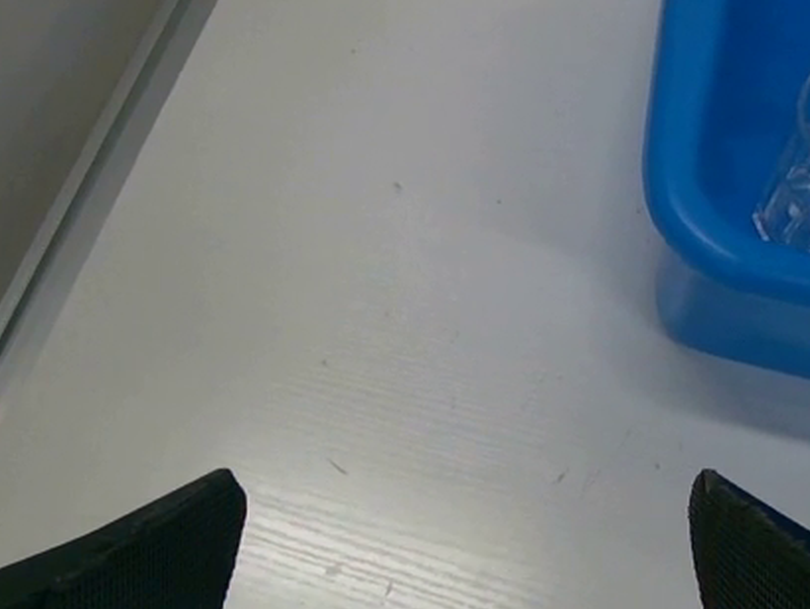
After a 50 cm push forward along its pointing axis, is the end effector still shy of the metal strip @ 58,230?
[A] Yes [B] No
B
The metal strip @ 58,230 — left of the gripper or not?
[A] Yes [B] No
A
